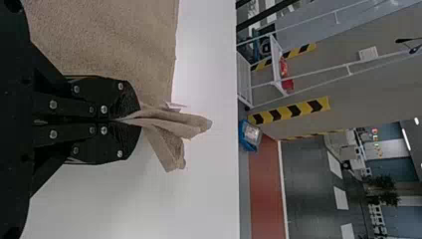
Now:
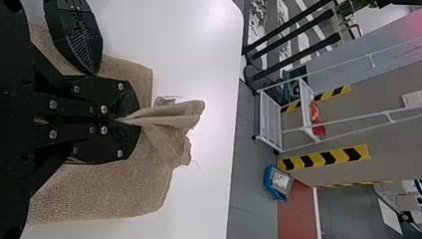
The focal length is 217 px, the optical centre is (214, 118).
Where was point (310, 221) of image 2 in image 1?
[275, 169]
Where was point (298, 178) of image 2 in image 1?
[265, 132]
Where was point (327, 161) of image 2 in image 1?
[293, 114]
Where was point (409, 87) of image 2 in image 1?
[365, 43]
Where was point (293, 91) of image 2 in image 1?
[262, 49]
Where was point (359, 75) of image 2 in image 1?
[324, 32]
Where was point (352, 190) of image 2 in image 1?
[308, 143]
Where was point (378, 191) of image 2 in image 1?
[327, 144]
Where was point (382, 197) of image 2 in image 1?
[330, 150]
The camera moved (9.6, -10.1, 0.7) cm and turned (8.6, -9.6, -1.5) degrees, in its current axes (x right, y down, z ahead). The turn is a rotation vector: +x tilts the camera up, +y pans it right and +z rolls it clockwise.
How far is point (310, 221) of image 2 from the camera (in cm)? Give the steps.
Same point in image 1: (275, 169)
Lens distortion: small
Without the rotation = (275, 169) rotated by (-8.6, 9.6, 1.5) degrees = (319, 212)
Parallax in x = 319 − 310 = 9 px, too small to triangulate
Depth ≈ 239.5 cm
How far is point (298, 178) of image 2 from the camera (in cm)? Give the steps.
Same point in image 1: (265, 132)
Lens distortion: small
Without the rotation = (265, 132) rotated by (-8.6, 9.6, 1.5) degrees = (306, 169)
Parallax in y = 169 − 178 = -9 px, too small to triangulate
Depth ≈ 236.9 cm
